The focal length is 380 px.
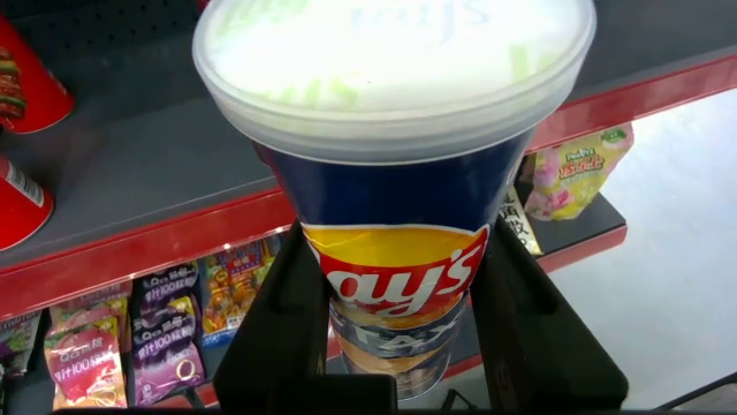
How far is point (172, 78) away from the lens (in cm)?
41.3

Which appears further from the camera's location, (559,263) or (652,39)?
(559,263)

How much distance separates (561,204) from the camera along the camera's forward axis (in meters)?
0.729

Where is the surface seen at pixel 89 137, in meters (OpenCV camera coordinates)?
(-0.271, -0.079, 0.364)

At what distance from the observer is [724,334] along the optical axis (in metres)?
1.196

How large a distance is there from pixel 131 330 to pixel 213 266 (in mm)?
178

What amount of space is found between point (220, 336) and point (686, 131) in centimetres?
207.5

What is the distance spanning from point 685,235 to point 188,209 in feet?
5.653

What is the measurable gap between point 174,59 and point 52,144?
159mm

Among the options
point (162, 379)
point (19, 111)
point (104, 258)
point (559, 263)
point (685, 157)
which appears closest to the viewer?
point (104, 258)

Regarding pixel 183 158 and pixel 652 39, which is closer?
pixel 183 158

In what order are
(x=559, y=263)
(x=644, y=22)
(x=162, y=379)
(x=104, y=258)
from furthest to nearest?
(x=559, y=263) > (x=162, y=379) > (x=644, y=22) > (x=104, y=258)

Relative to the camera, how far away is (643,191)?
148.5cm

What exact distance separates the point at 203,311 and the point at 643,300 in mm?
1362

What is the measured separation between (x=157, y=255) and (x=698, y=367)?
1.526m

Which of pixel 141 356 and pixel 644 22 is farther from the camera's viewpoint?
pixel 141 356

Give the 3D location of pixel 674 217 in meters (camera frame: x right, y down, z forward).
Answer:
(1.194, -0.005, 1.421)

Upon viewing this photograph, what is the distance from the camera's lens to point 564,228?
2.483 ft

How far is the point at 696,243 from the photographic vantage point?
4.466 feet

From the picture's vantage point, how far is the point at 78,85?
41.7 centimetres

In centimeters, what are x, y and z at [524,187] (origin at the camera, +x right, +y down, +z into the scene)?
(32.6, -6.3, 75.9)

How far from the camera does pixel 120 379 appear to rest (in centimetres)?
62.1

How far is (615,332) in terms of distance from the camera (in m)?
1.183
